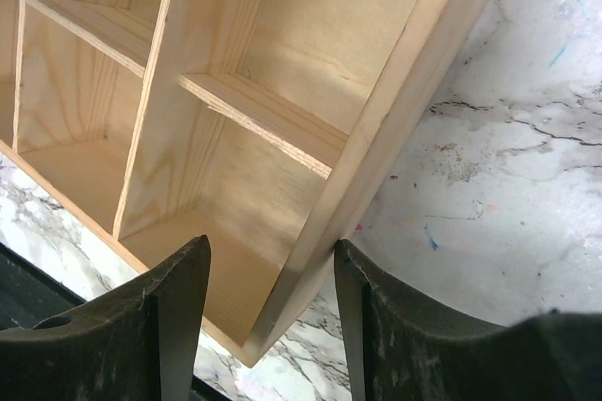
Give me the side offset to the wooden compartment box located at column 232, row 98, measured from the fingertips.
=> Left 1.3 cm.
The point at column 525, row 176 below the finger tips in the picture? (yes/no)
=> No.
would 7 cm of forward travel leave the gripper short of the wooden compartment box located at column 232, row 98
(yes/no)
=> No.
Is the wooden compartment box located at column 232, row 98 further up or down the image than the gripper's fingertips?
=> Up.
